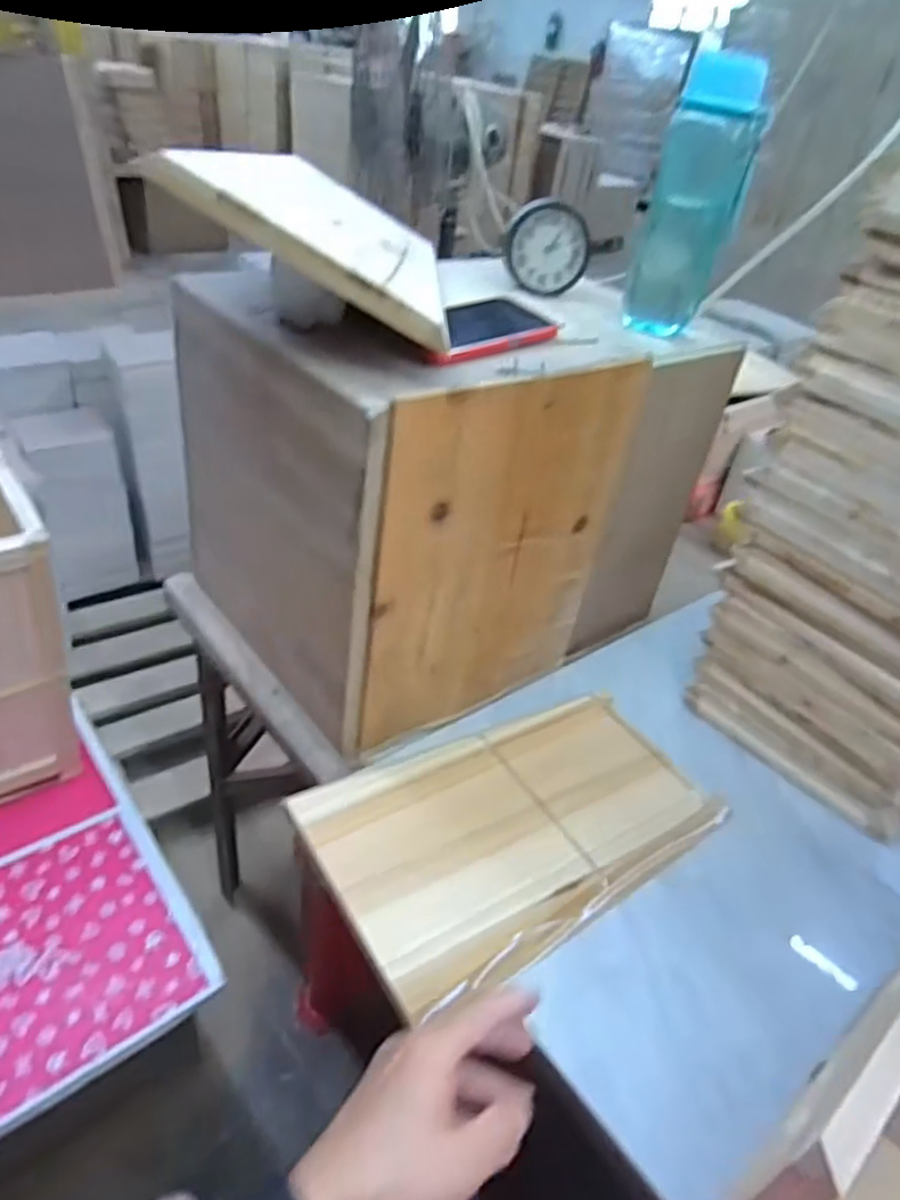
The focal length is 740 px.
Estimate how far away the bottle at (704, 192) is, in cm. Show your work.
Endpoints: (739, 51), (653, 336)
Actual size ≈ 28.4 cm
Apparent size = √((739 - 653)² + (336 - 51)²) = 298 px
Distance from the camera = focal length · actual size / apparent size = 740 · 28.4 / 298 = 70.5 cm
